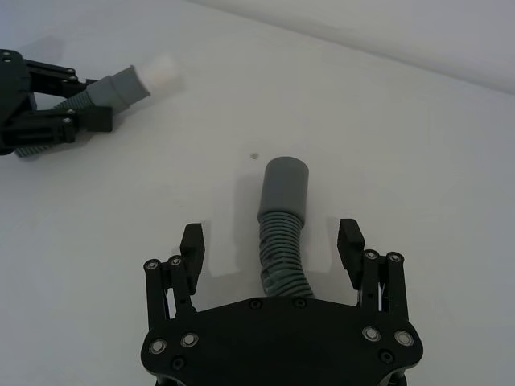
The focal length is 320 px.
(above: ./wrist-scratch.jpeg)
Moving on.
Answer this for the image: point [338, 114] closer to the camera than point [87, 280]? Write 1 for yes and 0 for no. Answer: 0
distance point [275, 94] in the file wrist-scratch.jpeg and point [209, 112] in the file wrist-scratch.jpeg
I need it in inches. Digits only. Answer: 2.1
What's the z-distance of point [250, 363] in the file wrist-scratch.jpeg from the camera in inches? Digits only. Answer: 3.9
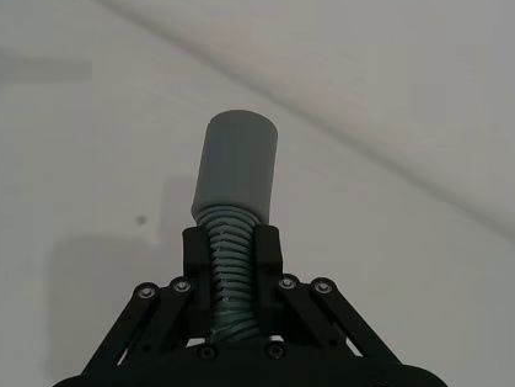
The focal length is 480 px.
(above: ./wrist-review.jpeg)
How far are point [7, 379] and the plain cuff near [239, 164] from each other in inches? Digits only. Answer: 4.8
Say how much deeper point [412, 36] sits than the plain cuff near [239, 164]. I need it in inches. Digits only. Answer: 6.3
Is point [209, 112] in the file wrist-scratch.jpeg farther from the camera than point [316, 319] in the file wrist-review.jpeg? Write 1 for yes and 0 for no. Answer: 1
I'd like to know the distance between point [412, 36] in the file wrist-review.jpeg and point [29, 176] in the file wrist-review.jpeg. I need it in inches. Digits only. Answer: 10.3
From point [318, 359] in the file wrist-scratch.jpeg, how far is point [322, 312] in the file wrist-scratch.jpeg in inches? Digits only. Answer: 0.7
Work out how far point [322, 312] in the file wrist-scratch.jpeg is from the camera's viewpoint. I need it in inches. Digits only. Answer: 4.5
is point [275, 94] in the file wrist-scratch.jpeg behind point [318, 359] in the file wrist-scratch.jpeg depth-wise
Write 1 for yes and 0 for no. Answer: 1
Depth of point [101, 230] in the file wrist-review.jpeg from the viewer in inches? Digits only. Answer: 9.0
